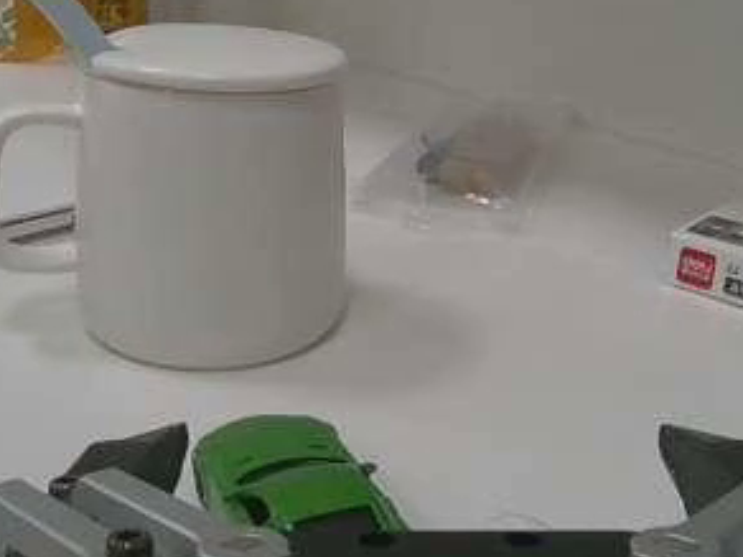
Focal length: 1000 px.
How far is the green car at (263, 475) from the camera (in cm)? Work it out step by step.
Real size ≈ 4.3 cm
Opposite edges: (195, 478), (373, 471)
Size in the image = sqrt((373 - 195)^2 + (478 - 471)^2) = 178 px
Depth = focal length * real size / size in the image = 1000 * 4.3 / 178 = 24.2 cm
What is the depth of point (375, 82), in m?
0.719
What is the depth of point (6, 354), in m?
0.320
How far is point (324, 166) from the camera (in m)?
0.319
